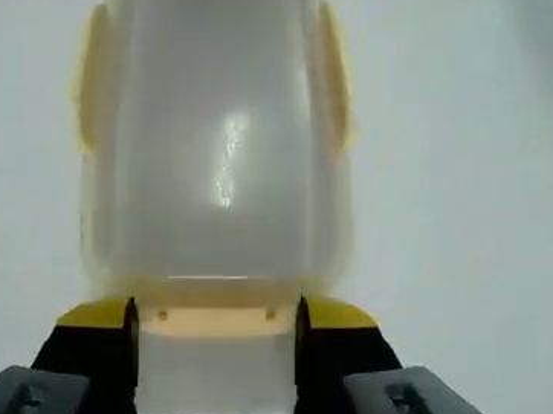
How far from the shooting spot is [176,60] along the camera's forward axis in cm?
13.2

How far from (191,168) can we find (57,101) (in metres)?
0.07

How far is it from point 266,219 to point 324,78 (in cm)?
7.1

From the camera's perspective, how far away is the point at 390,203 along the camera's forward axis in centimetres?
14.7

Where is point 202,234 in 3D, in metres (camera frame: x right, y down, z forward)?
(-0.029, 0.011, 0.128)

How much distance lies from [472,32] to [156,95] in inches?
8.32

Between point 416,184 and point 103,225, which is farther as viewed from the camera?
point 416,184

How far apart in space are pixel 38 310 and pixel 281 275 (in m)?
0.11

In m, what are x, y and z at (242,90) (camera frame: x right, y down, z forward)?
(-0.014, -0.051, 0.137)

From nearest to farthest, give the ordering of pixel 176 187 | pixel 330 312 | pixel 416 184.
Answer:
pixel 330 312 → pixel 176 187 → pixel 416 184

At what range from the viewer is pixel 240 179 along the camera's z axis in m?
0.13

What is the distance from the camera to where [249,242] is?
132mm

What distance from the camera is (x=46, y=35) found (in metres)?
0.12

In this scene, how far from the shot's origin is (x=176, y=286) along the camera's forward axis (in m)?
0.12

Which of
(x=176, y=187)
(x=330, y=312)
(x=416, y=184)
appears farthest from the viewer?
(x=416, y=184)

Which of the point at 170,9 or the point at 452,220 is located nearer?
the point at 170,9

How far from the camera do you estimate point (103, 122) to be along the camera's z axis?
0.404 ft

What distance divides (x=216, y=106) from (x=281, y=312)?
8.9 cm

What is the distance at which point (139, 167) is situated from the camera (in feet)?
0.41

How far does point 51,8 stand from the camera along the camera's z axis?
0.12 m

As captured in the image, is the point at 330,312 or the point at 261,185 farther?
the point at 261,185

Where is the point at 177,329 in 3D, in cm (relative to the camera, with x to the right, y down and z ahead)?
(-3.4, 4.7, 11.1)

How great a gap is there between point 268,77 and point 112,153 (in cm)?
7.8
